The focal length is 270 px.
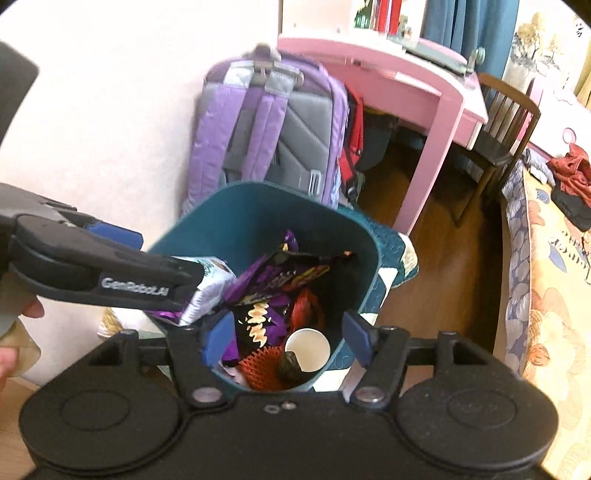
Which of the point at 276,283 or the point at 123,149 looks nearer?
the point at 276,283

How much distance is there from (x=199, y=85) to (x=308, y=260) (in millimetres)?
455

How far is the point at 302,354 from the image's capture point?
0.892 feet

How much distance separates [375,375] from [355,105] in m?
0.641

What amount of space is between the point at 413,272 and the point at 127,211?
811 mm

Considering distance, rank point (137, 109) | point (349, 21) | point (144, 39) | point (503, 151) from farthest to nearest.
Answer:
point (503, 151)
point (349, 21)
point (137, 109)
point (144, 39)

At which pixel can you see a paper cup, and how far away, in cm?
(307, 349), 27.4 cm

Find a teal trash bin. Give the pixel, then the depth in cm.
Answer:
(240, 211), 36.9 cm

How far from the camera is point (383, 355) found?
7.5 centimetres

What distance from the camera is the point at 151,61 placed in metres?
0.357

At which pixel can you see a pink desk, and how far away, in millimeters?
(399,85), 515 millimeters

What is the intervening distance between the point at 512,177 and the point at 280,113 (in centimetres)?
134.5

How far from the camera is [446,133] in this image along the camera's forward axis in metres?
0.504

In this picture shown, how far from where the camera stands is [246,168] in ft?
1.572

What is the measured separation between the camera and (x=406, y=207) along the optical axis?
70.5 centimetres

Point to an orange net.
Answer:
(264, 369)

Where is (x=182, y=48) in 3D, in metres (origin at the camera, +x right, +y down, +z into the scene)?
(-0.211, -0.393, 0.392)

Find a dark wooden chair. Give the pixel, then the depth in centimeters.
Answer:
[506,122], 103.3 centimeters

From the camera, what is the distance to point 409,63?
0.446m

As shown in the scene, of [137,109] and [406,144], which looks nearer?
[137,109]

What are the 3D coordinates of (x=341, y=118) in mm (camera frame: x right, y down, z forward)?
(85, -222, 419)

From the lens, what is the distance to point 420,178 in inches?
24.58
